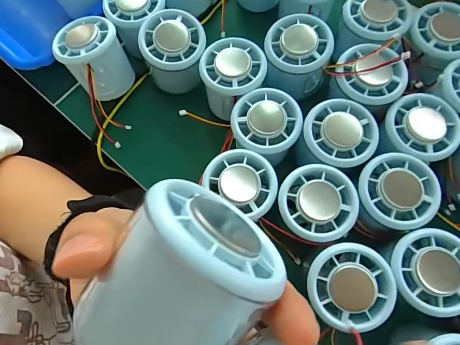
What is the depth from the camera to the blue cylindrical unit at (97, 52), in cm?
30.1
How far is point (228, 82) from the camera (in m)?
0.27
